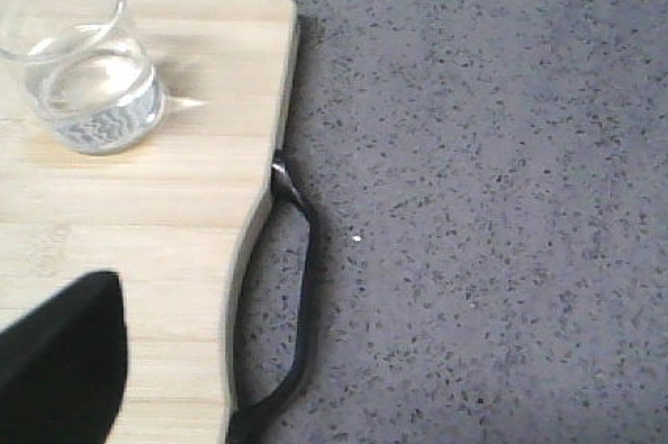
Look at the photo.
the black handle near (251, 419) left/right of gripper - Left
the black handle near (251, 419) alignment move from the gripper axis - 0.052 m to the left, 0.101 m down
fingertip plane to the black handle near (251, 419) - 0.091 m
